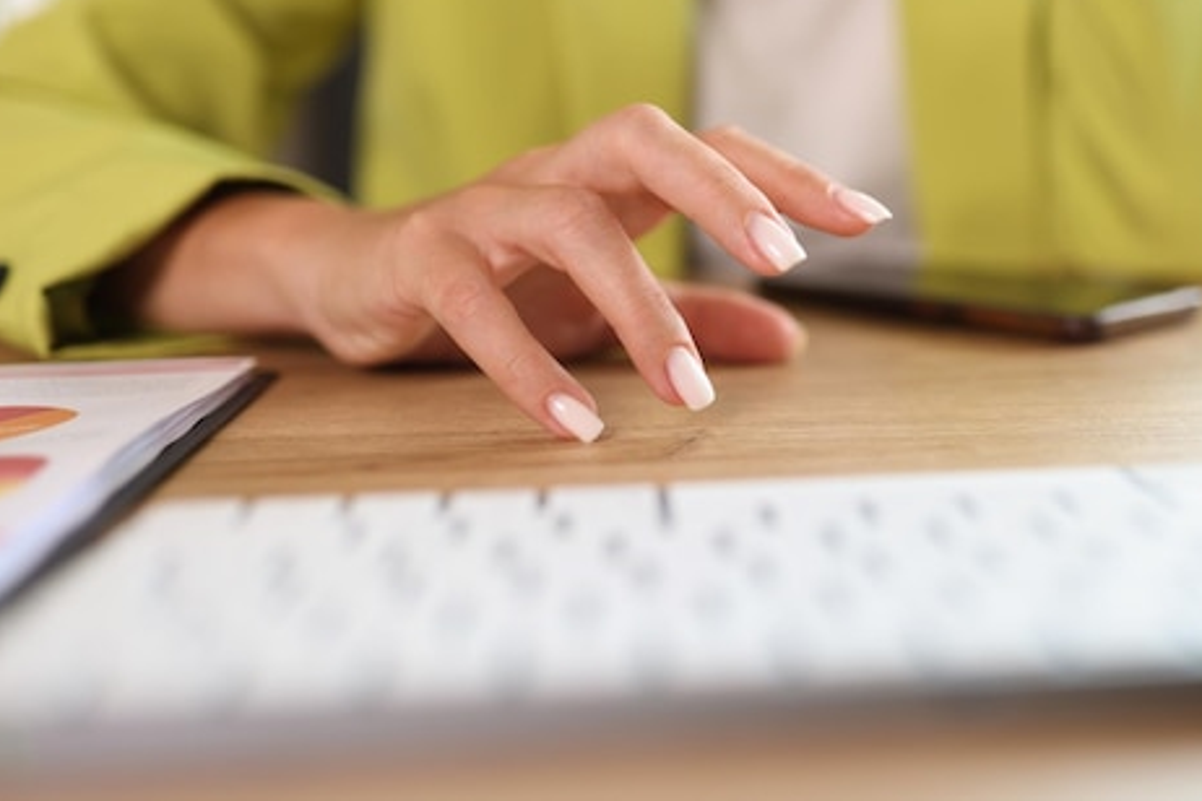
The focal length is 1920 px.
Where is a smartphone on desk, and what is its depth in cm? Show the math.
Pixel: (997, 297)
Endpoints: (763, 287), (1200, 308)
Span in pixels = sqrt((1200 - 763)^2 + (308 - 287)^2) = 438 px
Real span ≈ 13.2 cm
Distance = focal length * real span / span in pixels = 1920 * 13.2 / 438 = 57.9 cm
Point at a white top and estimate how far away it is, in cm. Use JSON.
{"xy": [807, 1], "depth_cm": 81.3}
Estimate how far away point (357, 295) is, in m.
0.508
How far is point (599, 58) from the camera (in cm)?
75.7
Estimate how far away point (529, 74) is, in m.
0.775
